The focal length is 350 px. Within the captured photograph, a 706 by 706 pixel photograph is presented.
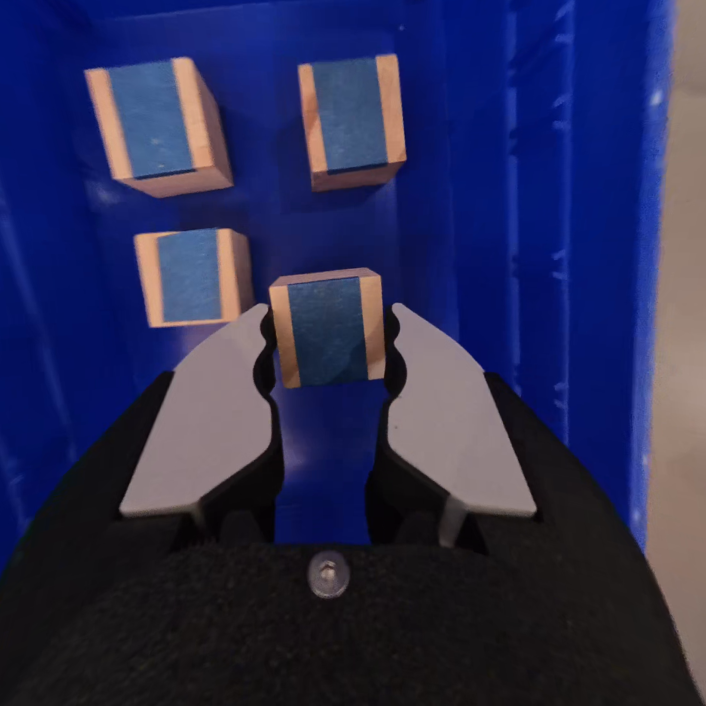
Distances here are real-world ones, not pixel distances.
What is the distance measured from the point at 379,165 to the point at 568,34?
2.67 inches

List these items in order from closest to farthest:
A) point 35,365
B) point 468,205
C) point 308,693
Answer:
1. point 308,693
2. point 35,365
3. point 468,205

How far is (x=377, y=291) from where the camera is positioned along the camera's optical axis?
0.124 m

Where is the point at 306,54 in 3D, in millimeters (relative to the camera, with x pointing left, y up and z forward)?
(23, 143, 156)

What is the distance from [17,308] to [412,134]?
0.187 metres

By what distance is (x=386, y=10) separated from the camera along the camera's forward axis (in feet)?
0.509

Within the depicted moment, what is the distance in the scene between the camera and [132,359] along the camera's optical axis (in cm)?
18.1

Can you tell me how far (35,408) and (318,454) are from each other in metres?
0.136

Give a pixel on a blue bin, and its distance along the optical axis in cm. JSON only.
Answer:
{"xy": [479, 188], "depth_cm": 15.4}

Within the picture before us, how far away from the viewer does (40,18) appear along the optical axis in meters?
0.134

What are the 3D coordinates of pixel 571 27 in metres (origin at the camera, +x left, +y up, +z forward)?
(-0.063, 0.095, 0.099)

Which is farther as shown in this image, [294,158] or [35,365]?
[294,158]

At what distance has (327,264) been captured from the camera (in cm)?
18.2

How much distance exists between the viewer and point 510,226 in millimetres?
138

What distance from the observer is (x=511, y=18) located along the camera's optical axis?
0.119 metres

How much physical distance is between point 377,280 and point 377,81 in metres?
0.080

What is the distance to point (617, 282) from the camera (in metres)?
0.102

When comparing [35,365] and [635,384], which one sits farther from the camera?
[35,365]
